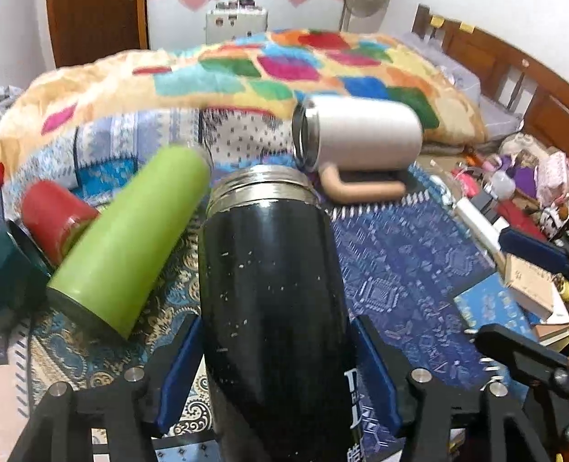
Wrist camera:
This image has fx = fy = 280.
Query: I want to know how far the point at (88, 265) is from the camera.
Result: The depth is 135mm.
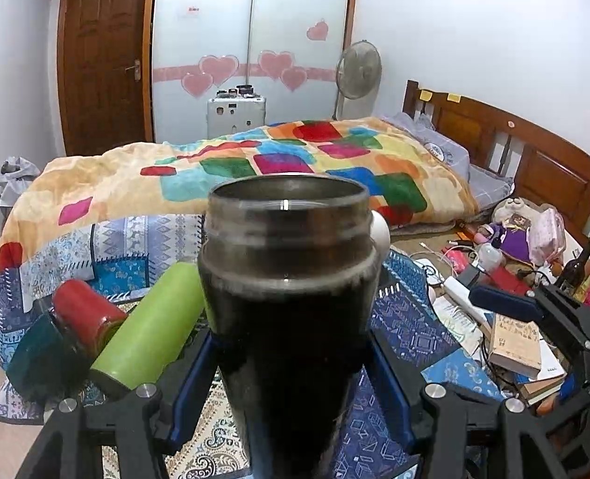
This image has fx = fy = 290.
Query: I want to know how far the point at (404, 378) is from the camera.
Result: The depth is 77mm.
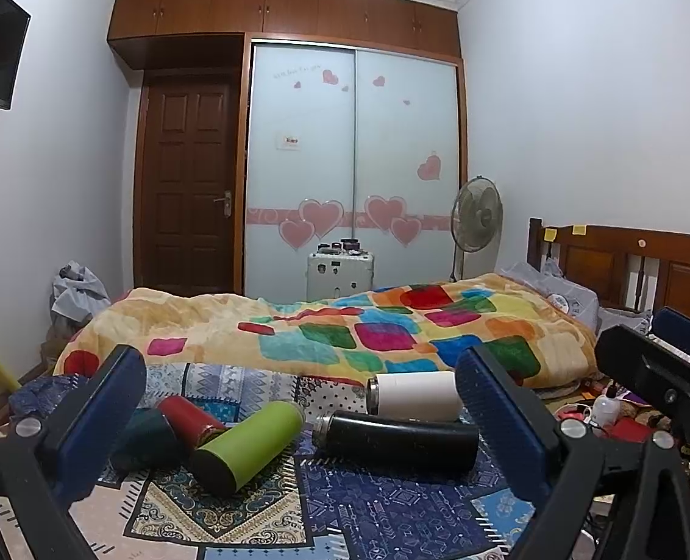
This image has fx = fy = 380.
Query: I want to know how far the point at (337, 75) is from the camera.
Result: The depth is 2217mm.
